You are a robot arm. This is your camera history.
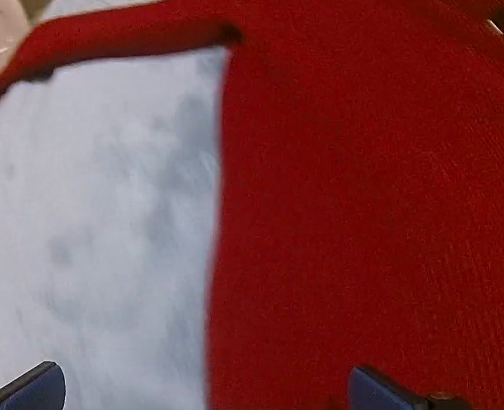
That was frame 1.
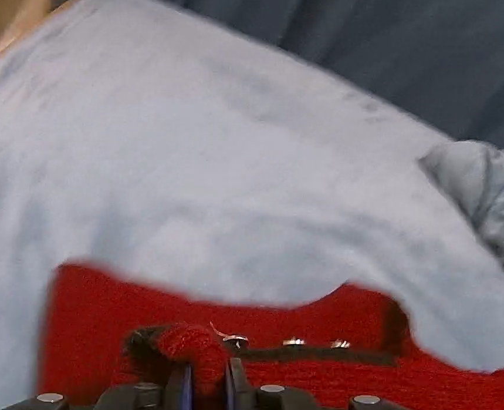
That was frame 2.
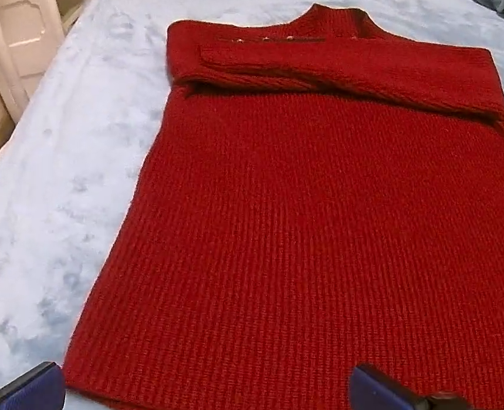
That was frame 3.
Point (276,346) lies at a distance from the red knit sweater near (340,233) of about 11.9cm.
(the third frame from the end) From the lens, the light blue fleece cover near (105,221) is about 25.2cm away.
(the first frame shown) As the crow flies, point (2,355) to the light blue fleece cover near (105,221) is 10.0cm.
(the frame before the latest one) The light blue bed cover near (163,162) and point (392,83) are 90.4cm apart.
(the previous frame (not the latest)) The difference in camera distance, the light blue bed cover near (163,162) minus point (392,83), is -69.1cm.
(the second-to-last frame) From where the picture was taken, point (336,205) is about 58.5cm away.
